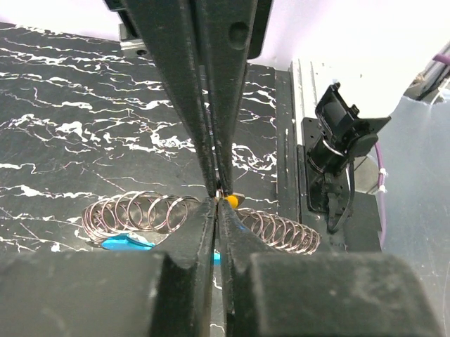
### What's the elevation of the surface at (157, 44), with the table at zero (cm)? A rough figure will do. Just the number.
31

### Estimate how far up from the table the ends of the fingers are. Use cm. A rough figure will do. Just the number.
23

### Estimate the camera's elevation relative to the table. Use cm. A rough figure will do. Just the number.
37

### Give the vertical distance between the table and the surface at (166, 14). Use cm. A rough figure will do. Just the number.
32

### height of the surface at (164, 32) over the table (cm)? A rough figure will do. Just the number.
31

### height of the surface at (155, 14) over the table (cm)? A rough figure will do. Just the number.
32

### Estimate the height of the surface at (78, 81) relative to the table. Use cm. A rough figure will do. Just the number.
0

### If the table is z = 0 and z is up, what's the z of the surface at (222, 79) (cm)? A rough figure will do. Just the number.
30

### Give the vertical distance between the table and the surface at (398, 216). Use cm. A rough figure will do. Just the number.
0

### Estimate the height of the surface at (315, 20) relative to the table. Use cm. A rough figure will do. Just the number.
10

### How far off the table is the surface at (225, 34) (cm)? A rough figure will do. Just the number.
31

